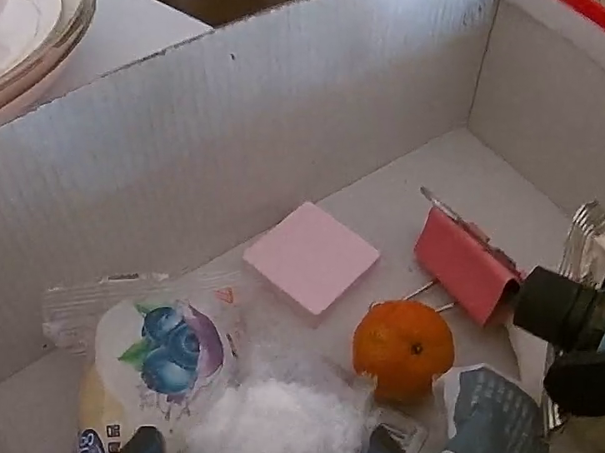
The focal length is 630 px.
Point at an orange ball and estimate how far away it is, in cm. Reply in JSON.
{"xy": [404, 340], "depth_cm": 20.9}
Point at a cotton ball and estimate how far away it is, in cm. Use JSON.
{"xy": [275, 449], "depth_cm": 13.1}
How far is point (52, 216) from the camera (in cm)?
19.7
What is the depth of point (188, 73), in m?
0.19
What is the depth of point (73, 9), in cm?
31.4
